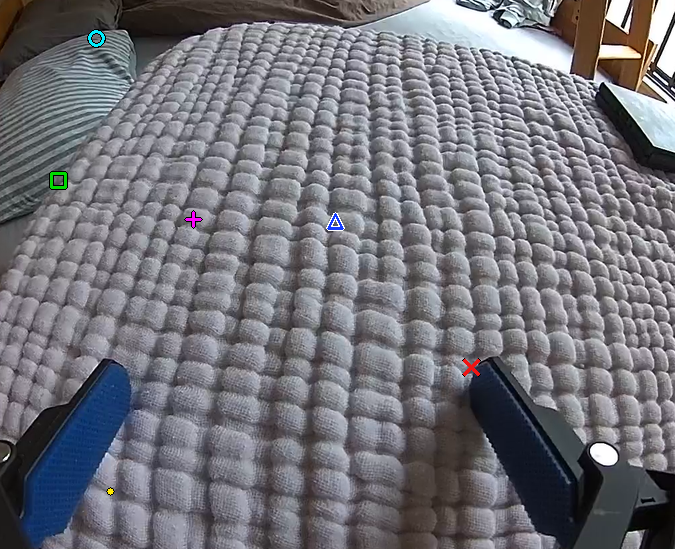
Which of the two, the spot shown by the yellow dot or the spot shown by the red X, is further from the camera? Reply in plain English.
Probably the spot shown by the red X.

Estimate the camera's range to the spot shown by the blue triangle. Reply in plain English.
Roughly 14.2 cm.

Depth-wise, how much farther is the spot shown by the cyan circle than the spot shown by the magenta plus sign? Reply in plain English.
69.0 cm behind.

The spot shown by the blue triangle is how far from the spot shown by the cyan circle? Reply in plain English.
It comes to 111.4 cm.

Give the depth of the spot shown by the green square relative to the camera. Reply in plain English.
Roughly 14.8 cm from the viewpoint.

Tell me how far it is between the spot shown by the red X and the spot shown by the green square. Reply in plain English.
Looks like 17.8 cm.

